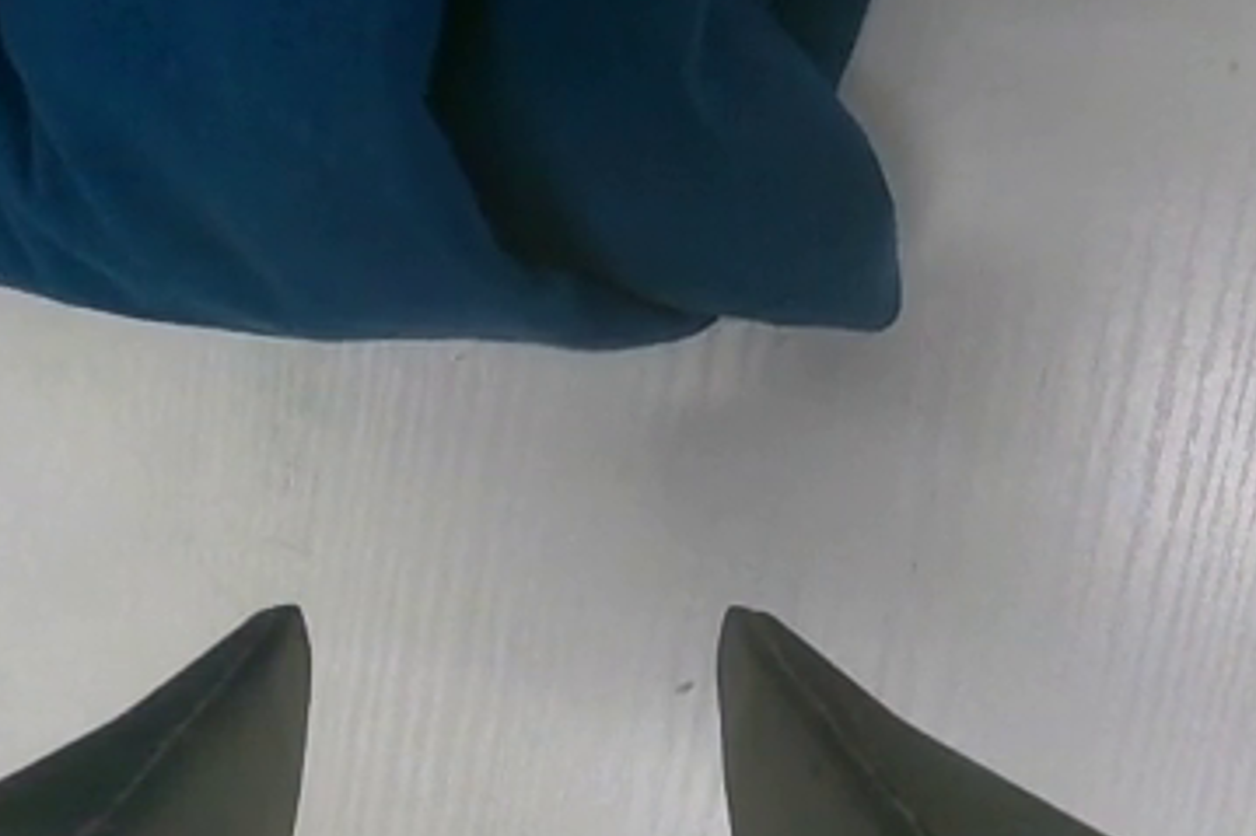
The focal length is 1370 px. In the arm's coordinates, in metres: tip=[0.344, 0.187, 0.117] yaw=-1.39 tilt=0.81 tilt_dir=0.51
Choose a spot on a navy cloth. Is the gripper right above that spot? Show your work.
Navy cloth: pixel (428, 1)
Going straight down, the gripper lands at: (702, 521)
Gap right in the picture ≈ -0.020 m
Gap up in the picture ≈ 0.078 m
Picture right, in the arm's axes = (cos(yaw), sin(yaw)) = (cos(-1.39), sin(-1.39)) = (0.180, -0.984)
Picture up, in the arm's axes = (-sin(yaw), cos(yaw)) = (0.984, 0.180)
Move = gap right × picture right + gap up × picture up = -0.020 × (0.180, -0.984) + 0.078 × (0.984, 0.180) = (0.073, 0.034) m
Target = tip + move = (0.344, 0.187) + (0.073, 0.034) = (0.417, 0.221) m
Distance to move = √(0.073² + 0.034²) = 0.081 m
Lined up (within 0.02 m)? 0.081 ≥ 0.02, so no
